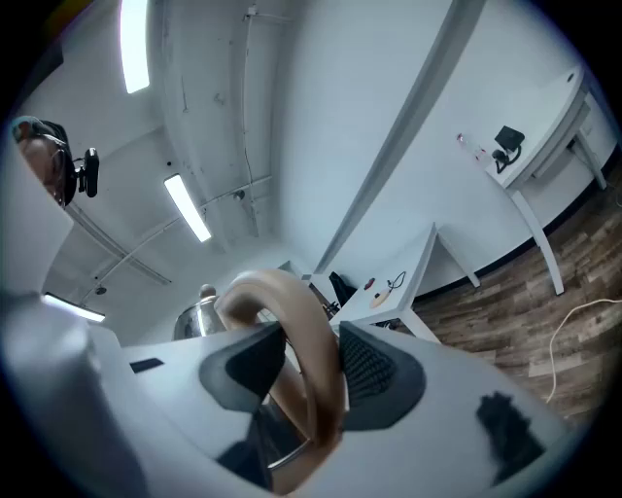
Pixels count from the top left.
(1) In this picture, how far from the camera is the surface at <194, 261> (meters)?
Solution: 3.011 meters
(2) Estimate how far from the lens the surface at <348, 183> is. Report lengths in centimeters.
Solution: 145.7 centimeters
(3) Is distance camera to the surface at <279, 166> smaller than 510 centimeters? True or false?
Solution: true
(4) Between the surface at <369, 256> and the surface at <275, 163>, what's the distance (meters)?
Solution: 2.084 meters
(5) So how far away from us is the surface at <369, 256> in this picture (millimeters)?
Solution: 2002 millimeters
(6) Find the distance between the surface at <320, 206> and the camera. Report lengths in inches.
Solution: 78.2 inches
